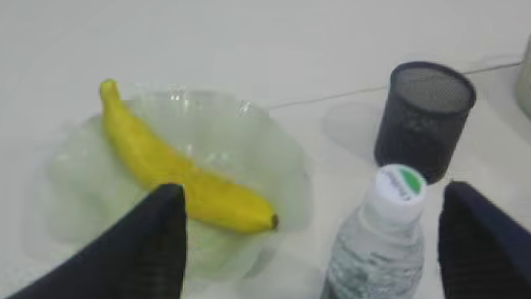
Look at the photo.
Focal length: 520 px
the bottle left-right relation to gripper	Right
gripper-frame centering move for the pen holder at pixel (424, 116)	10.6 cm right / 12.7 cm down
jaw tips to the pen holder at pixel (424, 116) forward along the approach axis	33.5 cm
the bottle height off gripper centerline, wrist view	13.9 cm down
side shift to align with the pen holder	10.6 cm right
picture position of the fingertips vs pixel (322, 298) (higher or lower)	Higher
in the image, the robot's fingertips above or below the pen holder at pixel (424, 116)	Below
